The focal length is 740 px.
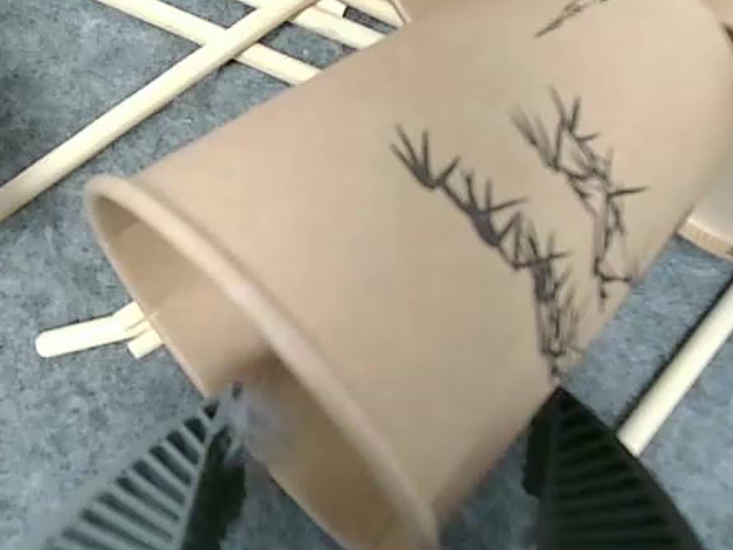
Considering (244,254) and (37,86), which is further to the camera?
(37,86)

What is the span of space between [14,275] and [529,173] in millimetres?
113

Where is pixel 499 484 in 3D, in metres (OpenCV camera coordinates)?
(0.028, 0.044, 0.157)

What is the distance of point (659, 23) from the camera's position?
0.367 feet

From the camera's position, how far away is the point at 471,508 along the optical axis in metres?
0.15

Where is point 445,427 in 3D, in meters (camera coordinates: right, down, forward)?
(0.009, 0.017, 0.083)

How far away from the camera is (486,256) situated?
0.290ft

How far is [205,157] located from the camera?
85mm

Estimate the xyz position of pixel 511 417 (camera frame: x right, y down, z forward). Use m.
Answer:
(0.018, 0.017, 0.093)

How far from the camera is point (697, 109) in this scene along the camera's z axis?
0.11m

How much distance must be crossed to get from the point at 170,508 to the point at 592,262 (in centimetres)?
6.3

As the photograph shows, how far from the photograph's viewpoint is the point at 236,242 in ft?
0.25

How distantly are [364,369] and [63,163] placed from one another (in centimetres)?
10.9

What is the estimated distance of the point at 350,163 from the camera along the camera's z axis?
8.5 cm

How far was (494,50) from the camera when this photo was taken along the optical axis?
0.10 m

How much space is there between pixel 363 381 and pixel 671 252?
12.4 cm

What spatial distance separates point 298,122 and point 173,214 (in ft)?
0.07

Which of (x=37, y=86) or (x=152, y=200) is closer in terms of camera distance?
(x=152, y=200)

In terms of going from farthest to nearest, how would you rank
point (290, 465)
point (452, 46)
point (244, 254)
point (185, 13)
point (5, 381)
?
1. point (185, 13)
2. point (5, 381)
3. point (290, 465)
4. point (452, 46)
5. point (244, 254)

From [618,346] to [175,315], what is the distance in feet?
0.32

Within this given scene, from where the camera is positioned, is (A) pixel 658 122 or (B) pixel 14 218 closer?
(A) pixel 658 122

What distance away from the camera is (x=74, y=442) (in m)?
0.15

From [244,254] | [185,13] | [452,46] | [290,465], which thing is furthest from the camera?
[185,13]
